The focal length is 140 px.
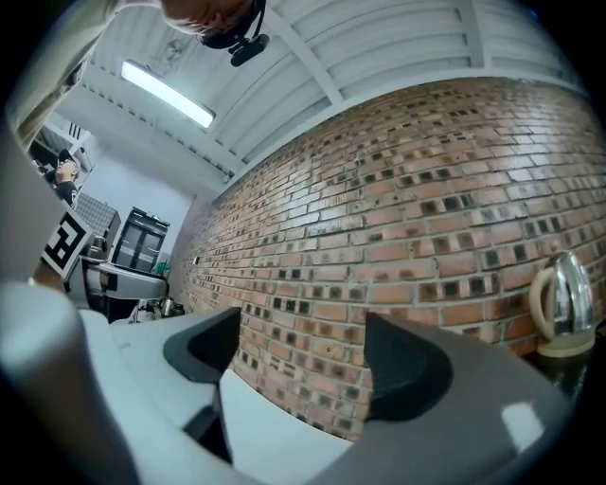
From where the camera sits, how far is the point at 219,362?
0.053 metres

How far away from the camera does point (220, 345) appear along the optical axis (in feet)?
0.180

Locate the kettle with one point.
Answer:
(563, 309)
